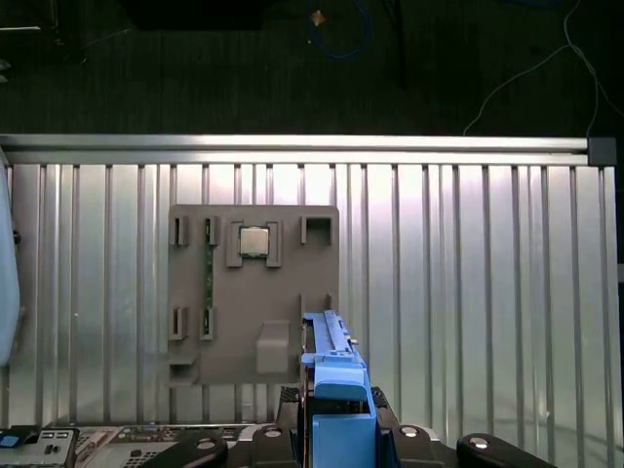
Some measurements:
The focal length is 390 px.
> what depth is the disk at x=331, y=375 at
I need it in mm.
130 millimeters
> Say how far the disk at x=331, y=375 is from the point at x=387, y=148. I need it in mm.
408 millimeters
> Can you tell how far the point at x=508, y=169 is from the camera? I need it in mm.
500 millimeters
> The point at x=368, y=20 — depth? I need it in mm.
1322 millimeters
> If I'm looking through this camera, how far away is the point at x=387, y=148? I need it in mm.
493 millimeters
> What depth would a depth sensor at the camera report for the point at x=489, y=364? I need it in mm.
489 millimeters
